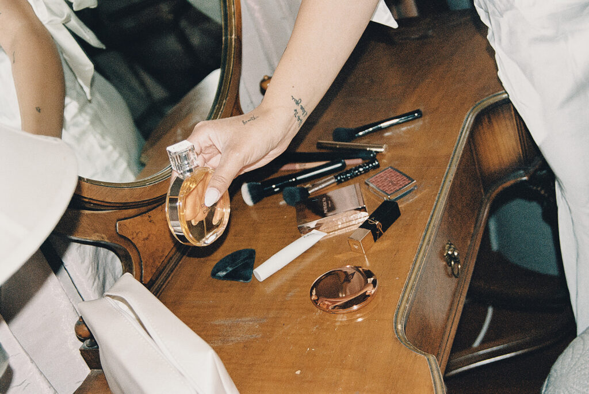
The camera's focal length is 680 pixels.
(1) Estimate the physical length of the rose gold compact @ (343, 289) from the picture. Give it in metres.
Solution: 0.066 metres.
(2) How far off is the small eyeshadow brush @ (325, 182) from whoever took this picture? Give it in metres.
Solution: Looks like 0.829 metres.
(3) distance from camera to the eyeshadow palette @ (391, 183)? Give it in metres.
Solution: Roughly 0.780 metres from the viewpoint.
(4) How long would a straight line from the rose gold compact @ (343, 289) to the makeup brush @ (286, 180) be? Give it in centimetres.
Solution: Around 21.7 centimetres.
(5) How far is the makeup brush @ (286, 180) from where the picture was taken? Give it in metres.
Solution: I'd say 0.847 metres.
